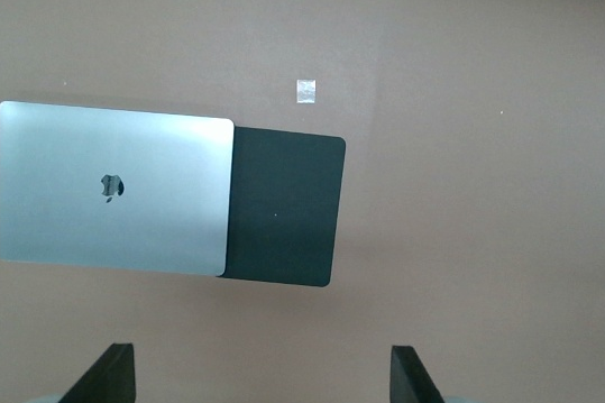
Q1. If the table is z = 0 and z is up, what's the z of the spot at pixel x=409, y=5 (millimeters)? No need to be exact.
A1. 0

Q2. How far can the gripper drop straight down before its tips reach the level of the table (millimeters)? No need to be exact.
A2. 432

